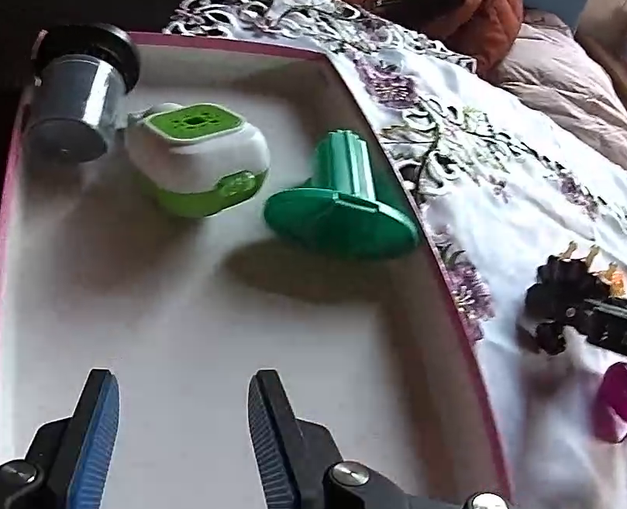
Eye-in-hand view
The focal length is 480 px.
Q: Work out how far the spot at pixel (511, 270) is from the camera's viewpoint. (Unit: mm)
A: Along the camera's viewing axis, the spot at pixel (511, 270) is 299 millimeters out.
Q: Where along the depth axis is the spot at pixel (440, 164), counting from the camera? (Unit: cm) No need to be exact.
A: The spot at pixel (440, 164) lies at roughly 33 centimeters from the camera.
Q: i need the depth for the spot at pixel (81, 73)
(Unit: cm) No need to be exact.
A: From the viewpoint of this photo, the spot at pixel (81, 73) is 19 centimeters away.
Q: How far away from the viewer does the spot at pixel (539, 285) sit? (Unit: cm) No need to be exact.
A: Measured from the camera, the spot at pixel (539, 285) is 27 centimeters away.
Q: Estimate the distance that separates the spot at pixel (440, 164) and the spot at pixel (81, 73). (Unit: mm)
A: A string stretched from the spot at pixel (440, 164) to the spot at pixel (81, 73) would measure 239 millimeters.
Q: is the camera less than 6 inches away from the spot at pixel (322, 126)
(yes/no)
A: no
